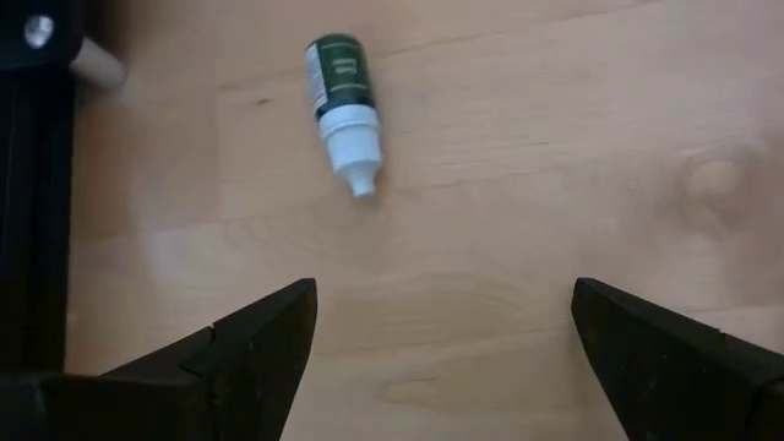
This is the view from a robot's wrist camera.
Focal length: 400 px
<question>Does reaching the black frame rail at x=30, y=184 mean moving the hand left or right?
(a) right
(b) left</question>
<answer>(b)</answer>
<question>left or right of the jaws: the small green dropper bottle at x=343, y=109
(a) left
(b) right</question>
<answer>(a)</answer>
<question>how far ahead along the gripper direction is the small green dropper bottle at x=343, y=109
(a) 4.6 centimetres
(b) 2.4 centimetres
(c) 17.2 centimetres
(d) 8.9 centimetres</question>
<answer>(b)</answer>
